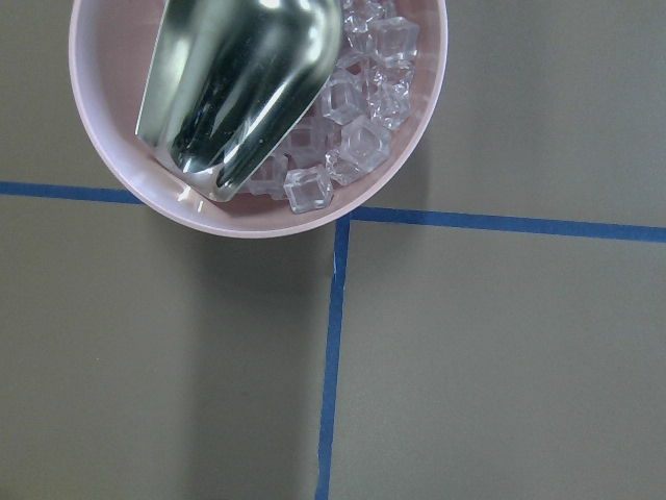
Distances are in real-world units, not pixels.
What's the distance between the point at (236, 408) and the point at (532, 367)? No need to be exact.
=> Roughly 0.22 m.
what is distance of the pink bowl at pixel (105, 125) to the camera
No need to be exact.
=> Roughly 0.27 m.
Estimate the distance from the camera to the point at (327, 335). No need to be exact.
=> Roughly 0.35 m.
